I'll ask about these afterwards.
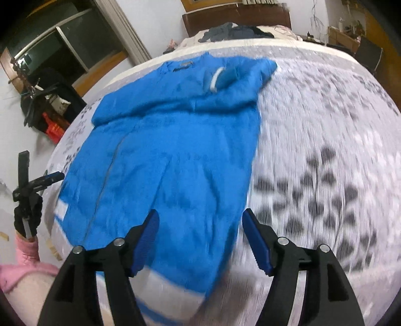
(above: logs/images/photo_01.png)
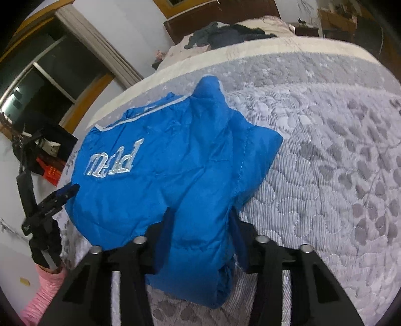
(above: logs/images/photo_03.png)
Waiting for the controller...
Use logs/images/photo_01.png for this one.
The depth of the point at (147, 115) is twenty-seven centimetres.
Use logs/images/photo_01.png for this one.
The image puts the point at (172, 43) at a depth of two hundred three centimetres.
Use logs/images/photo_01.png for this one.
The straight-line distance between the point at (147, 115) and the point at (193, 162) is sixteen centimetres.
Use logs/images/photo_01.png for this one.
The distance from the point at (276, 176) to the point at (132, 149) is twenty-one centimetres.
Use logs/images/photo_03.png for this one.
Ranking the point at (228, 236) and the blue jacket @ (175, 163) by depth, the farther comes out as the blue jacket @ (175, 163).
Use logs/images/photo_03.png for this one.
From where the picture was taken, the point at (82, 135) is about sixty-eight centimetres away.
